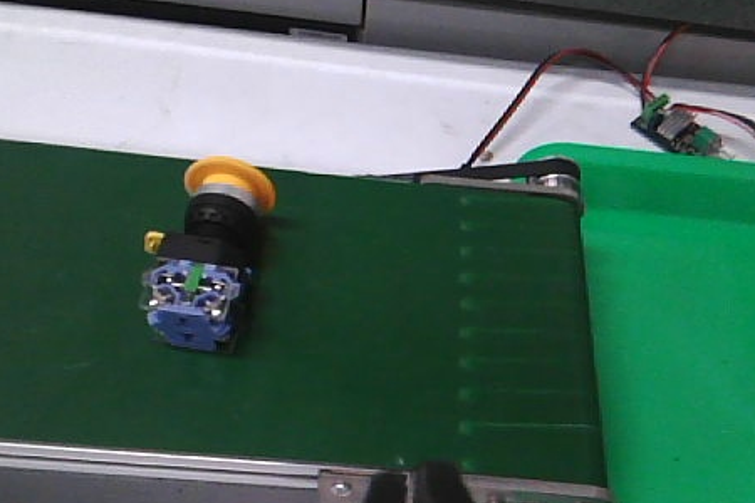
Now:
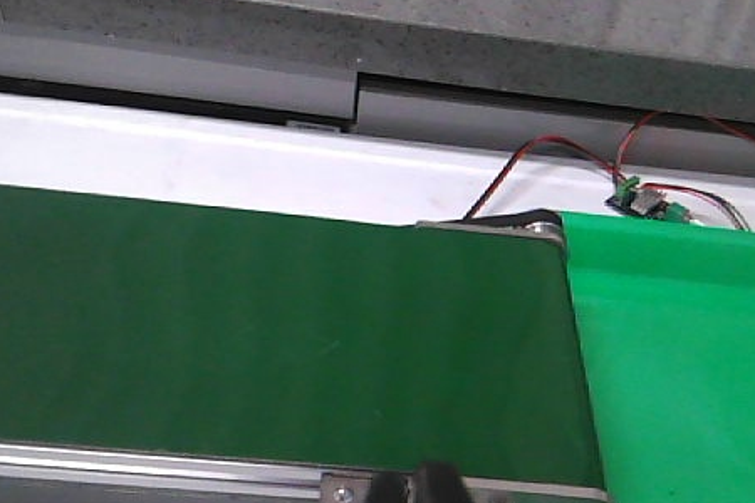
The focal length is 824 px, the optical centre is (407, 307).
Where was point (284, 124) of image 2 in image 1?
[286, 33]
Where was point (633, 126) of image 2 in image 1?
[666, 37]
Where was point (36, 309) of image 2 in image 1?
[26, 288]
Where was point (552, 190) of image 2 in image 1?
[574, 110]
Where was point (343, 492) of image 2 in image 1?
[341, 486]
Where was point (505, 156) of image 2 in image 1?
[526, 71]
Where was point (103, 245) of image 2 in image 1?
[92, 211]
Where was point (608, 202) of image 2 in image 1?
[633, 124]
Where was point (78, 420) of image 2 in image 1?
[73, 415]
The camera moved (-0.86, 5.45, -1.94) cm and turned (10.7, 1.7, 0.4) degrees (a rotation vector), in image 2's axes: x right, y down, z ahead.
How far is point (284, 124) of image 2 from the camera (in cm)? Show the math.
In image 1: (286, 33)
Lens distortion: small
Without the rotation = (286, 33) rotated by (-10.7, -1.7, -0.4) degrees = (265, 196)
Disparity in y = 196 - 124 = 72 px
Pixels from centre = 196 - 307 = -111 px
Depth = (focal length * move down - pixels from centre * move ahead) / disparity = (824 * 5.45 - (-111) * (-1.94)) / 72 = (4490.8 - 215.34) / 72 = 4275.46 / 72 = 59.4 cm
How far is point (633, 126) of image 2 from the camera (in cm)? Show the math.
In image 1: (666, 37)
Lens distortion: small
Without the rotation = (666, 37) rotated by (-10.7, -1.7, -0.4) degrees = (628, 199)
Disparity in y = 199 - 126 = 73 px
Pixels from centre = 199 - 307 = -108 px
Depth = (focal length * move down - pixels from centre * move ahead) / disparity = (824 * 5.45 - (-108) * (-1.94)) / 73 = (4490.8 - 209.52) / 73 = 4281.28 / 73 = 58.6 cm
